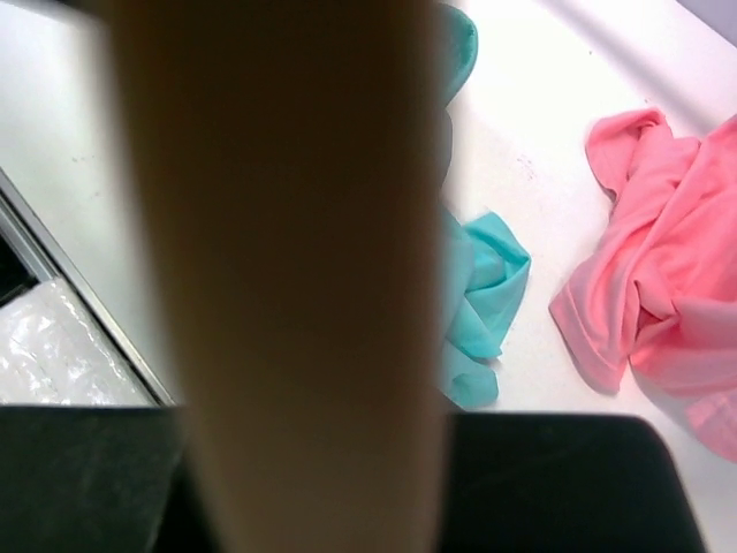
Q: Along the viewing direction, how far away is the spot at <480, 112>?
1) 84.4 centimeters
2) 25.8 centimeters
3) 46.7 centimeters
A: 3
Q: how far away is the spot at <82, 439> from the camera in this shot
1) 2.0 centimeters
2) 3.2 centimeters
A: 2
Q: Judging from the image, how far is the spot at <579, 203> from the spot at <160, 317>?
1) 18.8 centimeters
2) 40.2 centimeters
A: 2
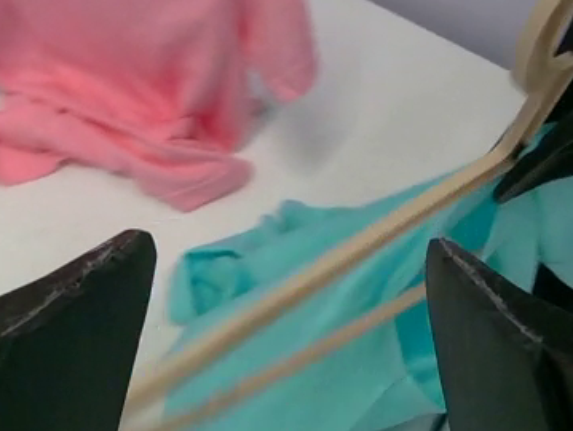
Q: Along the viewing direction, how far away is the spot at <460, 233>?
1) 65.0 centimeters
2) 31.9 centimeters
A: 2
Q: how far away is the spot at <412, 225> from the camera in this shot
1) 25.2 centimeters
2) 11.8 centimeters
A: 1
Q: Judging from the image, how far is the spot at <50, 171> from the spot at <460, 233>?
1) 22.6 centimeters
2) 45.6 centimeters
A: 2
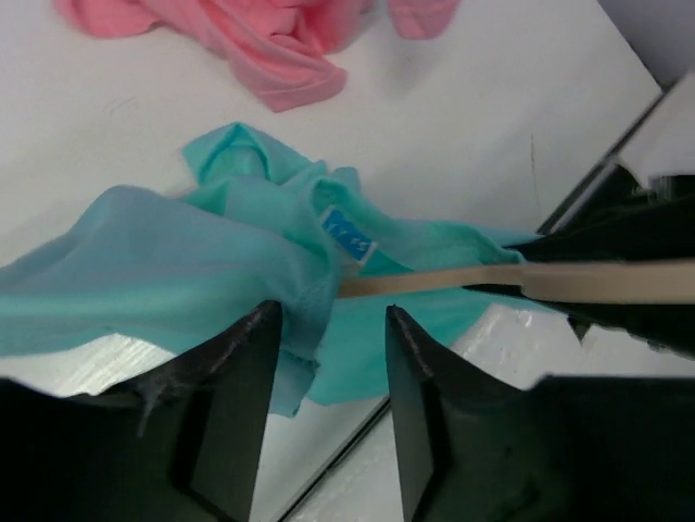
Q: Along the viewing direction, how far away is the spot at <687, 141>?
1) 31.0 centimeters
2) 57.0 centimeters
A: 2
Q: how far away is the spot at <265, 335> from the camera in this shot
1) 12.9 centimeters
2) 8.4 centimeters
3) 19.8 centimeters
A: 1
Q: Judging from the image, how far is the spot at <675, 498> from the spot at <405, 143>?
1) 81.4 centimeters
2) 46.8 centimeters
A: 2
